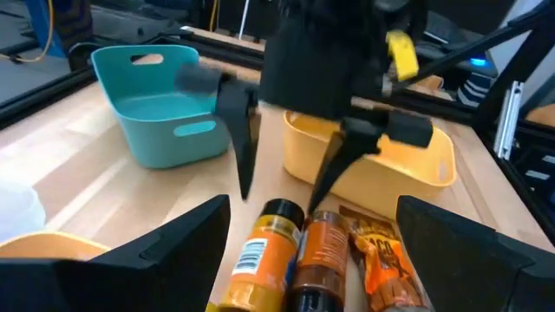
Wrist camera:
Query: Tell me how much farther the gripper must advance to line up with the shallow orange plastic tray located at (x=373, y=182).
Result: About 207mm, forward only.
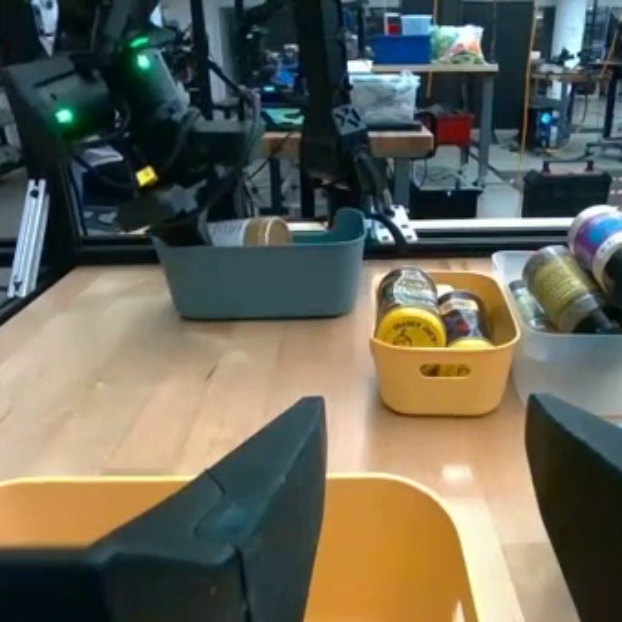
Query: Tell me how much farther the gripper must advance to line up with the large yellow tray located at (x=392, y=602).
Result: About 107mm, forward only.
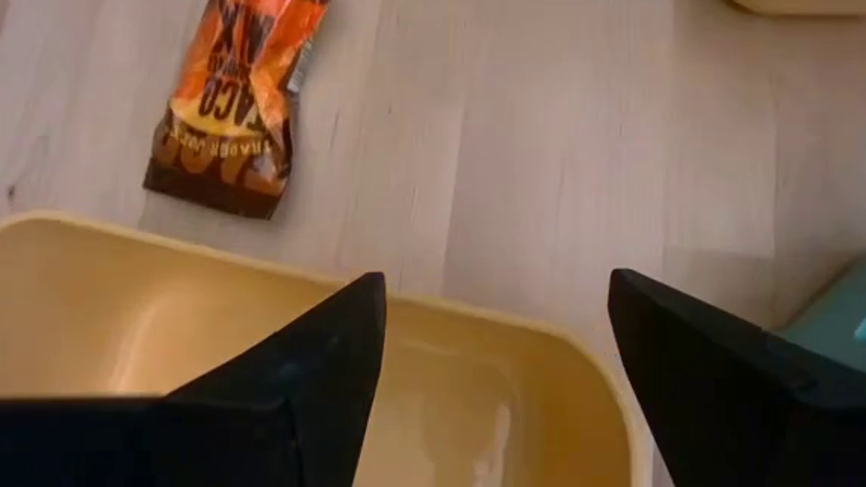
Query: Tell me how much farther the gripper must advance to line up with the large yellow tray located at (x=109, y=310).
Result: About 75mm, forward only.
